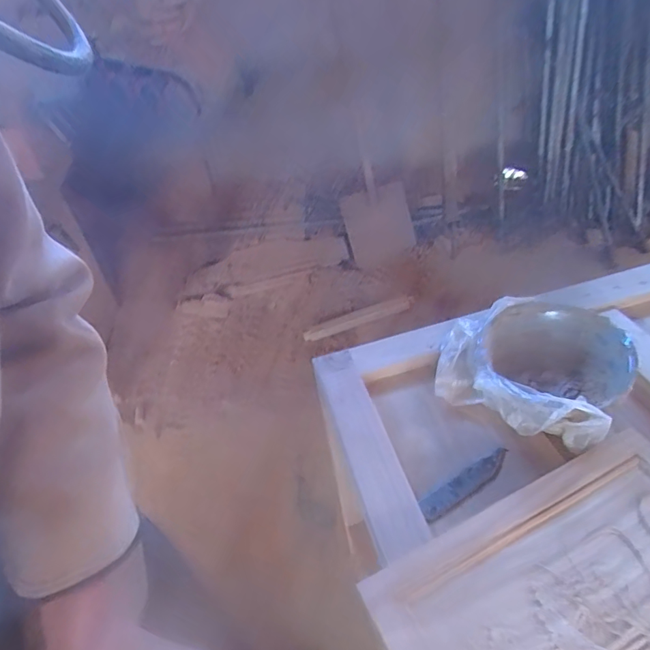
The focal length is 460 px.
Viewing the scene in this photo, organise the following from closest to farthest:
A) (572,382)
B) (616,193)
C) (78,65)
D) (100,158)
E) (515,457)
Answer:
(515,457) < (572,382) < (78,65) < (100,158) < (616,193)

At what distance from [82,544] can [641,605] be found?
473mm

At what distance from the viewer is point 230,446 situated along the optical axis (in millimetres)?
1464

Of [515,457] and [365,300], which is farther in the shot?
[365,300]

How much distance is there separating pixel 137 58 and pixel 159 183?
815 millimetres

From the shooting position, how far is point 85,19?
4.176ft

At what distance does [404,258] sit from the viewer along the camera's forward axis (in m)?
1.862

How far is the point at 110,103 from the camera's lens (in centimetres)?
147.0

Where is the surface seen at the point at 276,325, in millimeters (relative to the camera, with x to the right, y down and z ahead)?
(-192, 1, 1808)

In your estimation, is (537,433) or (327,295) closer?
(537,433)

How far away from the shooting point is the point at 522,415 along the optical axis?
0.551 meters

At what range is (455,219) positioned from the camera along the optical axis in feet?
6.455

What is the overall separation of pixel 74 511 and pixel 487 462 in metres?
0.450

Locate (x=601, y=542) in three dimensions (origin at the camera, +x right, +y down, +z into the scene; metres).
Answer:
(0.276, 0.217, 0.463)

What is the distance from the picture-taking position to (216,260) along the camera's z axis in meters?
1.984

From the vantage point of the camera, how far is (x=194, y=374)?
1683 mm

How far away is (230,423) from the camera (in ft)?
5.061

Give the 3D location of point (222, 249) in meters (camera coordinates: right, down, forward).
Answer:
(-0.452, -0.331, 2.005)

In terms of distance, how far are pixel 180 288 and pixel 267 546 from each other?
115.5 cm

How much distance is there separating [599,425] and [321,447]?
0.983m

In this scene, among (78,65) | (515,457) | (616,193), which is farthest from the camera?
(616,193)

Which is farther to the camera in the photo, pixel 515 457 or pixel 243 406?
pixel 243 406

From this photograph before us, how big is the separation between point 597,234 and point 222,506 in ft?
5.719
